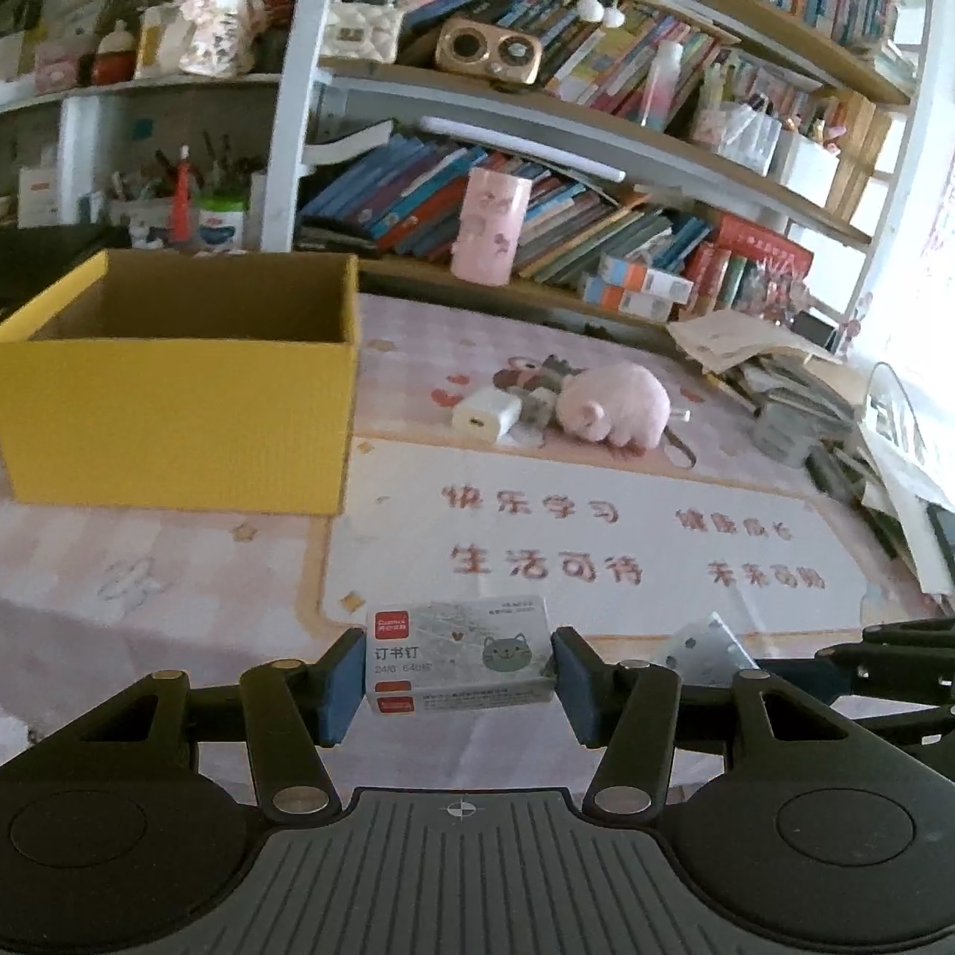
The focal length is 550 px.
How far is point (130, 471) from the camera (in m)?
0.290
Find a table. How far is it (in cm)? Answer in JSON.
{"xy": [95, 557], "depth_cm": 27.1}
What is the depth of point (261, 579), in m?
0.293
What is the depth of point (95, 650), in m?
0.252
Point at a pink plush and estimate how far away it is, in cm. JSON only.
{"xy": [617, 404], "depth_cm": 46.3}
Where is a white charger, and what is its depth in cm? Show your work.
Pixel: (488, 418)
Edge pixels: (458, 402), (512, 426)
Size in the image = √((512 - 458)² + (426 - 402)²) = 59 px
Physical size ≈ 4.8 cm
Distance from the camera = focal length · physical size / size in the image = 550 · 4.8 / 59 = 44.7 cm
